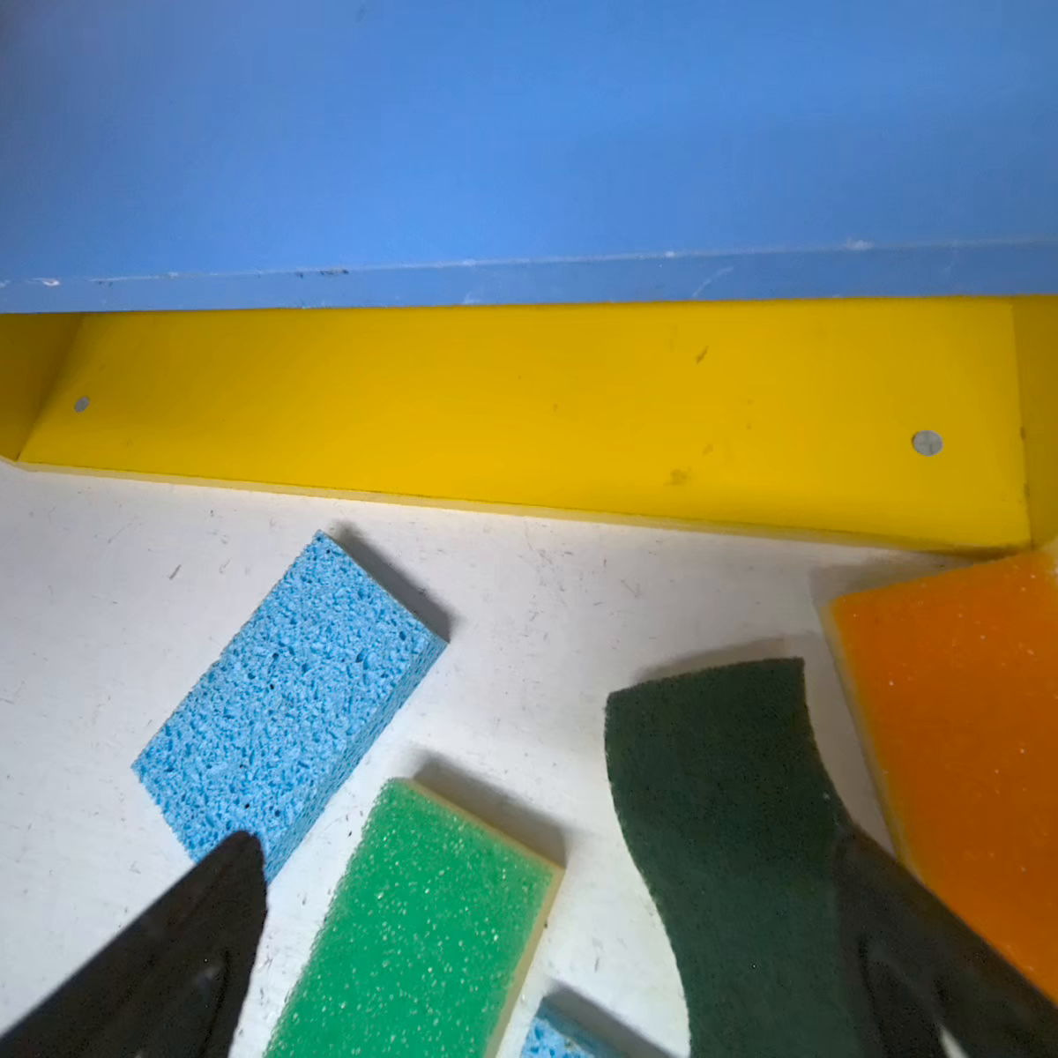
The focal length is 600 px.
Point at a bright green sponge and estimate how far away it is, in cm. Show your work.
Location: (441, 901)
Edges: (327, 915), (514, 996)
Apparent span = √((514 - 327)² + (996 - 915)²) = 204 px
True span ≈ 6.8 cm
Depth = focal length × true span / apparent span = 600 × 6.8 / 204 = 20.0 cm
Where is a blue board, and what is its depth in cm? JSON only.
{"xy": [12, 156], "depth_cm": 18.6}
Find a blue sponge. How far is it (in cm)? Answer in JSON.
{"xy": [247, 762], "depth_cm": 23.6}
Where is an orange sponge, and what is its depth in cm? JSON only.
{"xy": [1029, 806], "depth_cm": 16.9}
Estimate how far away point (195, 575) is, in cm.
29.5
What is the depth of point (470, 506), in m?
0.263
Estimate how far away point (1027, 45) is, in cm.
10.6
